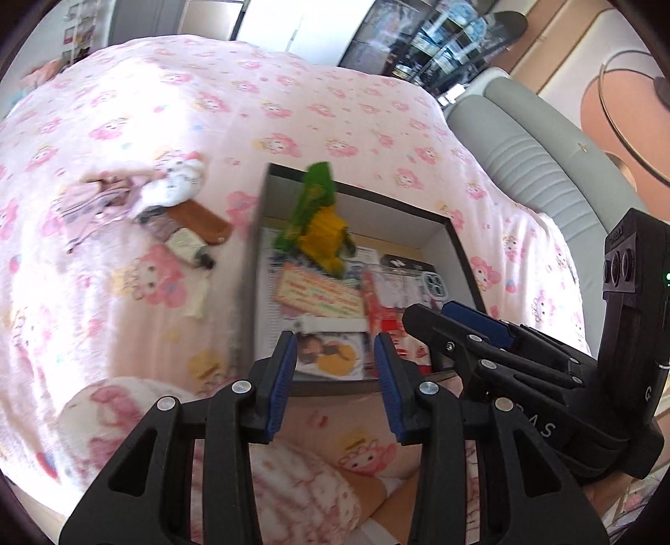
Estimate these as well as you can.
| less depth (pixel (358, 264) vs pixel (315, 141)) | pixel (358, 264) |
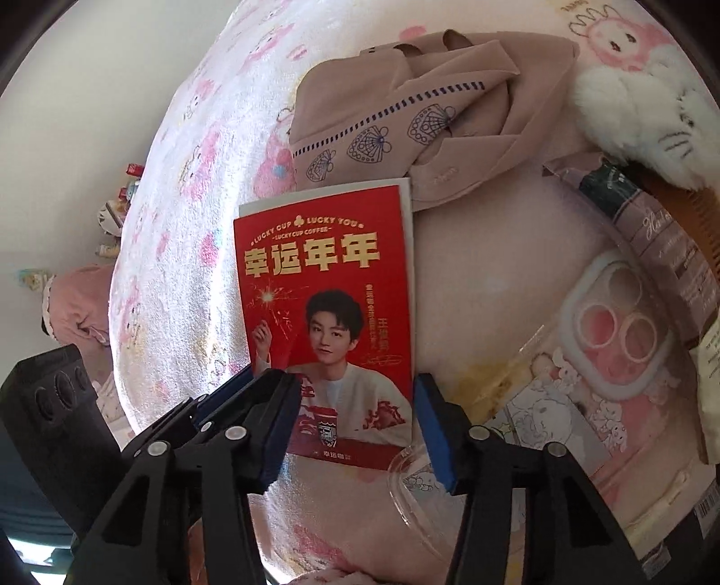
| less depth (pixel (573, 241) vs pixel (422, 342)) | pixel (573, 241) |
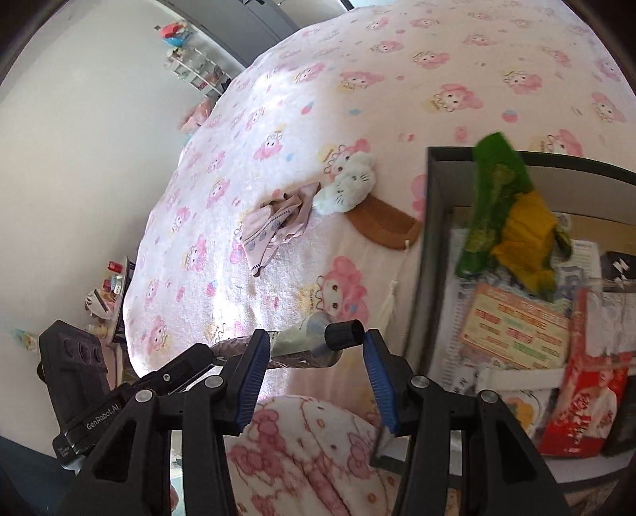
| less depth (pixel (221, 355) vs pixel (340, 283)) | pixel (221, 355) |
